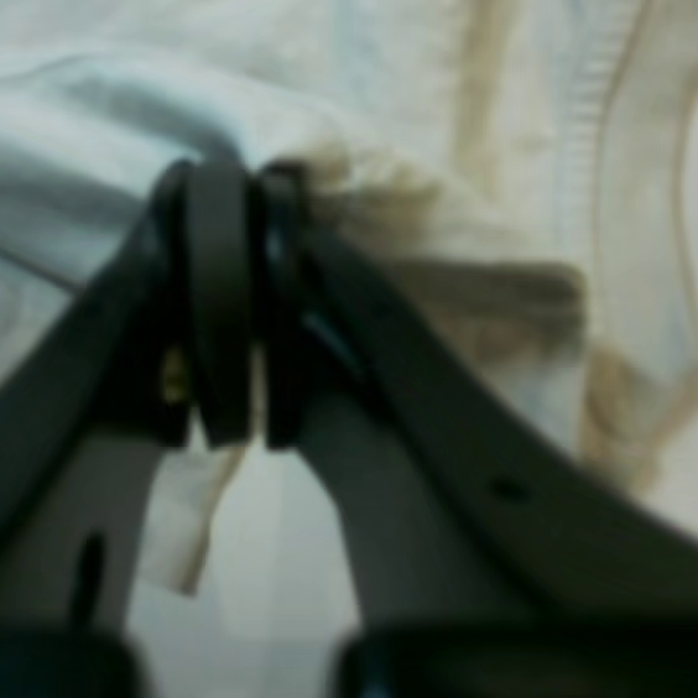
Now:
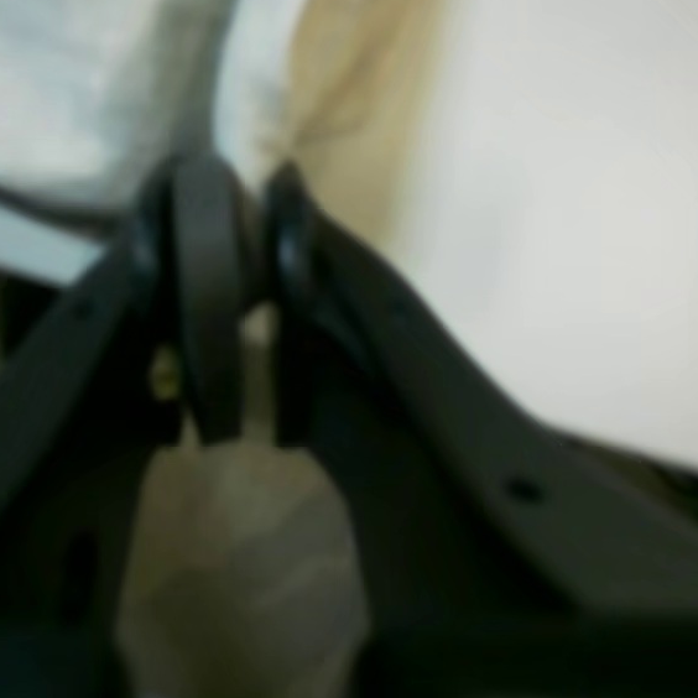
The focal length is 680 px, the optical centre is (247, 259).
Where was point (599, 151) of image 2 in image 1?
out of view
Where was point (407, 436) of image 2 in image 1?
on the gripper
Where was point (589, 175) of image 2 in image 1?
out of view
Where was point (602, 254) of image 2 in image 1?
out of view
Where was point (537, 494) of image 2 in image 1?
on the gripper
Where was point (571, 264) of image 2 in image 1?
out of view
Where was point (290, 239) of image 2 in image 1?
on the gripper
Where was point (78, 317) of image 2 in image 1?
on the gripper
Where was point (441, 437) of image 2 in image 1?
on the gripper
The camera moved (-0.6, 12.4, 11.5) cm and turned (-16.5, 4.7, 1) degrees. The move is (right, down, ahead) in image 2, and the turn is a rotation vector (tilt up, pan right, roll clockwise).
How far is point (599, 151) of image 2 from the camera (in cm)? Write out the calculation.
In image 1: out of view, so can't triangulate
Estimated depth ≈ 11.4 cm
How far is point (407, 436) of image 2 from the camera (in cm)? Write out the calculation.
In image 1: it moves with the camera, so can't triangulate
Estimated depth ≈ 6.8 cm
